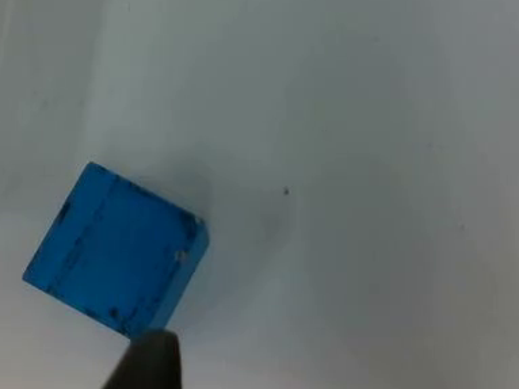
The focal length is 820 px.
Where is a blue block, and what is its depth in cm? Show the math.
Pixel: (118, 254)
Endpoints: (86, 314), (151, 194)
Span in pixels = sqrt((151 - 86)**2 + (314 - 194)**2) = 136 px
True span ~ 4.8 cm
Distance from the camera = focal length * true span / span in pixels = 820 * 4.8 / 136 = 28.9 cm
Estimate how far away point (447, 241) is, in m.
0.336
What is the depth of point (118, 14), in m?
0.369
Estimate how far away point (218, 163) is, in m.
0.349
